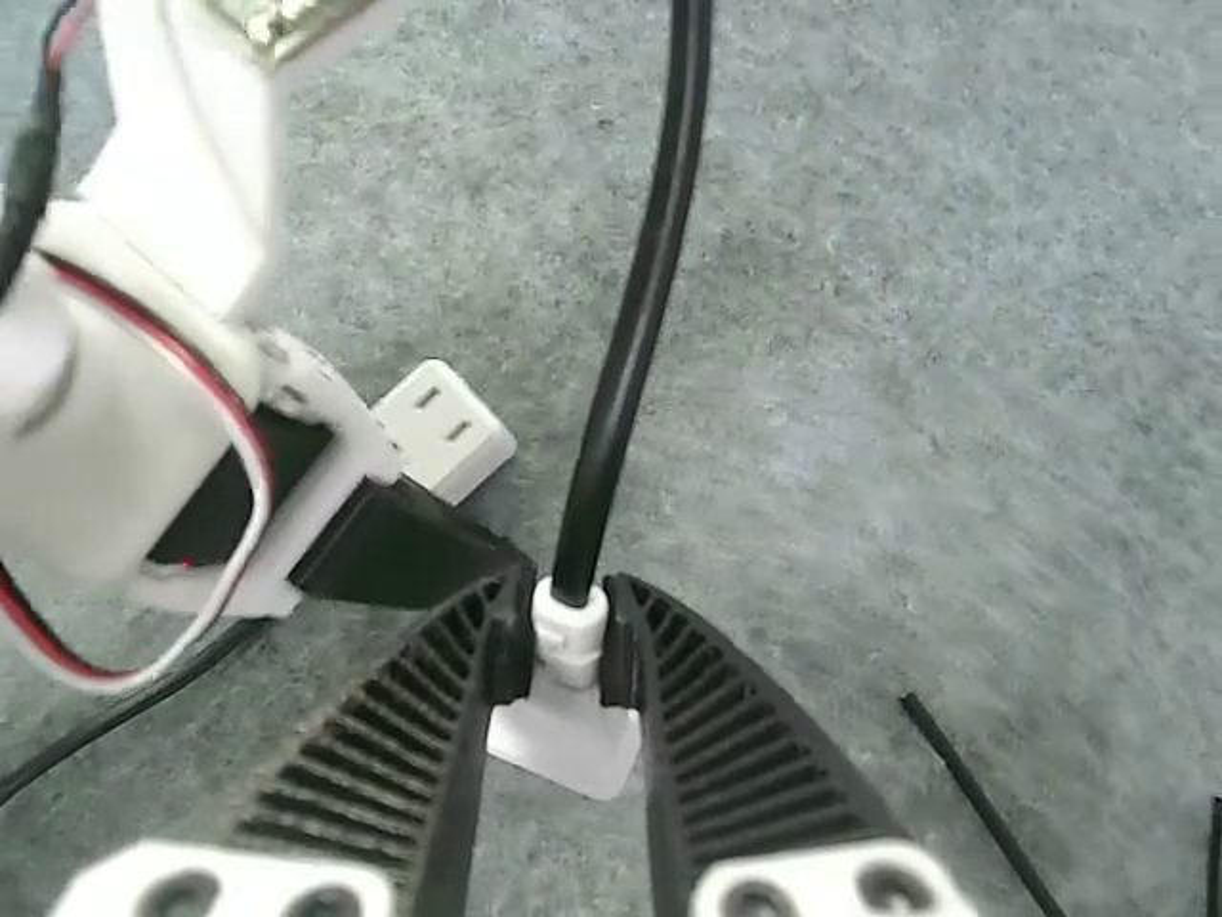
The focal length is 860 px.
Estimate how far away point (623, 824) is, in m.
0.221
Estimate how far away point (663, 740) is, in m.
0.096
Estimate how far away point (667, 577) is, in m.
0.242
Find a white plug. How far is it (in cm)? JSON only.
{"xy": [451, 438], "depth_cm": 23.5}
